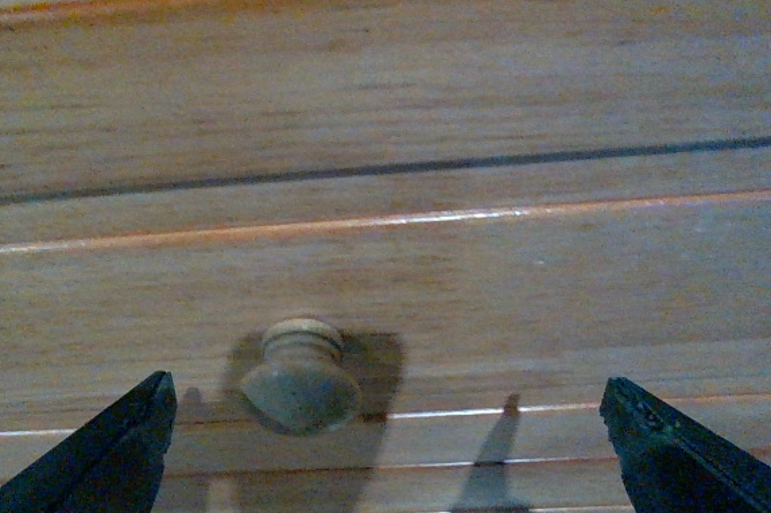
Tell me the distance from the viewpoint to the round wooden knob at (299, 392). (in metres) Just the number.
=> 0.101
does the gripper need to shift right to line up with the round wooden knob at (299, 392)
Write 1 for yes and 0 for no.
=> 0
